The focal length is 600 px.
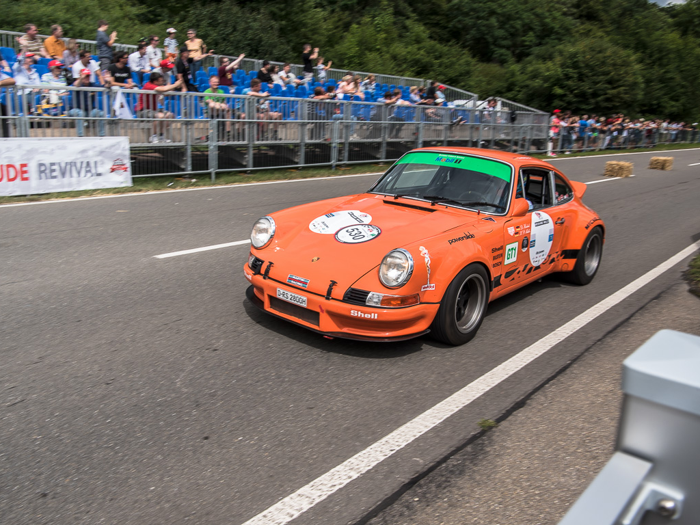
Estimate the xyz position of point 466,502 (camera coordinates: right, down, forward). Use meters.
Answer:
(0.56, 1.16, 2.93)

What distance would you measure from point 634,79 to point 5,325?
4353 cm

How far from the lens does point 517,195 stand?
221 inches

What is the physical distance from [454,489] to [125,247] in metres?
5.34

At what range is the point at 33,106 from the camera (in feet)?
33.2

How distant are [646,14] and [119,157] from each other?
66440 mm

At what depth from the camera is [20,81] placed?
1244 centimetres

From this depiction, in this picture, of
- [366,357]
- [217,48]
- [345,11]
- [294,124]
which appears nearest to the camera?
[366,357]

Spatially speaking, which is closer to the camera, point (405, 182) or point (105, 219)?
point (405, 182)

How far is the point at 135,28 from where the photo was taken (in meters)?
24.4

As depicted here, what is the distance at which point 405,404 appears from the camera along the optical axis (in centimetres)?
388

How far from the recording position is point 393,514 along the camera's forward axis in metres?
2.81

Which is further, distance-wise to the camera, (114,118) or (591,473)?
(114,118)

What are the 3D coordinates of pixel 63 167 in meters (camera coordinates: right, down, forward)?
(-4.74, -1.56, 10.05)

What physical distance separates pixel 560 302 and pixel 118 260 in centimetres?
473

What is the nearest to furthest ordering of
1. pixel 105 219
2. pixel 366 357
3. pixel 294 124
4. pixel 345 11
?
pixel 366 357 < pixel 105 219 < pixel 294 124 < pixel 345 11

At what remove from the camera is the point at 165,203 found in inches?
392

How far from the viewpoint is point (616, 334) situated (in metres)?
5.36

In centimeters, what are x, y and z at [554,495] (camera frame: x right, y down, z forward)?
(102, 117, 301)

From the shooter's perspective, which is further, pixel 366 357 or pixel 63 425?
pixel 366 357

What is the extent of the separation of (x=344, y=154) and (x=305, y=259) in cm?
1151

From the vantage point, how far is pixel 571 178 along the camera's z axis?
16828 mm

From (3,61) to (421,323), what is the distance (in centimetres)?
1214
